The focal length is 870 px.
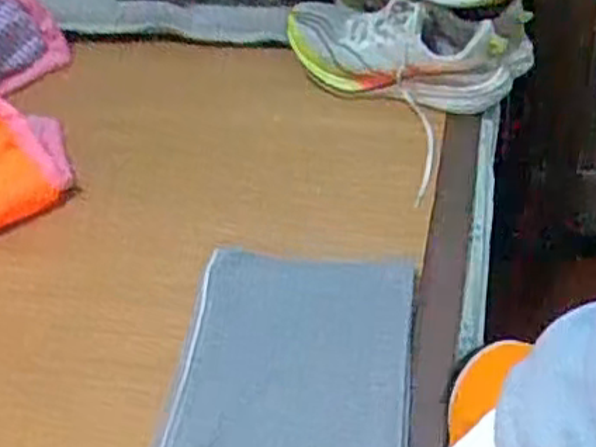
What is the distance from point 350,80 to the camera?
1050 millimetres

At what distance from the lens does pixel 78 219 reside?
37.16 inches

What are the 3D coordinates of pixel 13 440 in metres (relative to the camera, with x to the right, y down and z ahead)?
(-0.248, 0.191, 0.785)

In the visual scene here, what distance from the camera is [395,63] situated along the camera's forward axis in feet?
3.218

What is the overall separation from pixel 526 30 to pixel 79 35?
559 millimetres

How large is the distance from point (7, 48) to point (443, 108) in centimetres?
53.8

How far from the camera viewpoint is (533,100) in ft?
3.421

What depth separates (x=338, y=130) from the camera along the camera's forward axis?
0.993 meters

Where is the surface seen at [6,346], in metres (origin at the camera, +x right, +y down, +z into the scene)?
(-0.274, 0.117, 0.853)

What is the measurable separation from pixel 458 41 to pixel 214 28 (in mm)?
318

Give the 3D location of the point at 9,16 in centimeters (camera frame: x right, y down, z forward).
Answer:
(-34.6, -25.0, 110.9)

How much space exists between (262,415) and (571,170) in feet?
2.137

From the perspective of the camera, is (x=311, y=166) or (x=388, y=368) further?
(x=311, y=166)

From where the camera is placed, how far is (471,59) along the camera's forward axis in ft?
3.187

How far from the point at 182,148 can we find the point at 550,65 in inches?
17.50

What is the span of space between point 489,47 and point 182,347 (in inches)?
18.68

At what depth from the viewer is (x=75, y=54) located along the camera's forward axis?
1167mm

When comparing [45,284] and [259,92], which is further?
[259,92]

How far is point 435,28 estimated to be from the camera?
101.1 cm

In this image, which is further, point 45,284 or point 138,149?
point 138,149

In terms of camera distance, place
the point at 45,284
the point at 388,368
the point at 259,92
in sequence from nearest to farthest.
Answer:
1. the point at 388,368
2. the point at 45,284
3. the point at 259,92

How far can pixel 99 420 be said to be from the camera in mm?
778

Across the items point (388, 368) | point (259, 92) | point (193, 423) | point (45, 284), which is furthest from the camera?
point (259, 92)
